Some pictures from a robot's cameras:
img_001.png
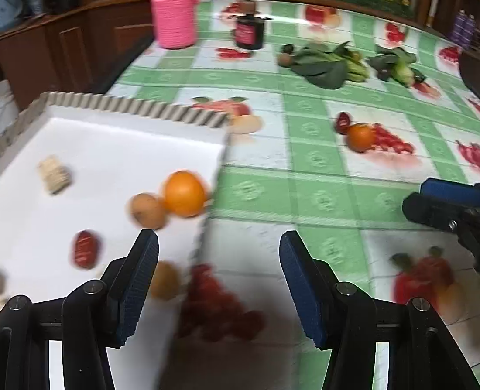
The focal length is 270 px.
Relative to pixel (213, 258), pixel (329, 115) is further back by 12.6 centimeters.
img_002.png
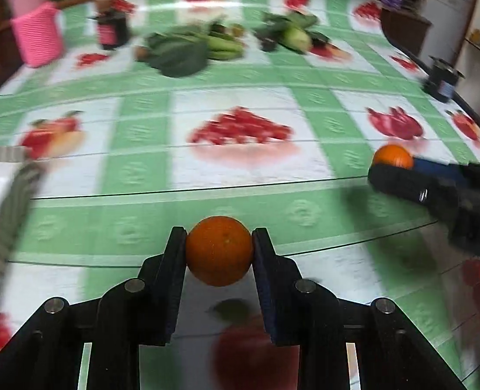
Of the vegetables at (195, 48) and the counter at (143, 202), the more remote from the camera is the vegetables.
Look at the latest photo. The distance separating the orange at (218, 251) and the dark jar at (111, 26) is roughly 41.0 centimeters.
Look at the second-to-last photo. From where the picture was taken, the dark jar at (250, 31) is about 41.5 centimeters away.
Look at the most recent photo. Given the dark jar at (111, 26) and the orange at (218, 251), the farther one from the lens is the dark jar.
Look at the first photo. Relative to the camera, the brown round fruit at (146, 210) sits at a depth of 17.8 centimeters.
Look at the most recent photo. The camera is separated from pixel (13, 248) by 15.0 centimeters.
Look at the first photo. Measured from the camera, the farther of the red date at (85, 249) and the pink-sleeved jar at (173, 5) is the pink-sleeved jar.
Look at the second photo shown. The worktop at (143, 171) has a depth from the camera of 20.9 centimeters.
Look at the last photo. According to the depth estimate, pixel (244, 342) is 13.7 centimeters from the camera.
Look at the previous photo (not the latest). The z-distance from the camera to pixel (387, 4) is 101.3 centimeters.
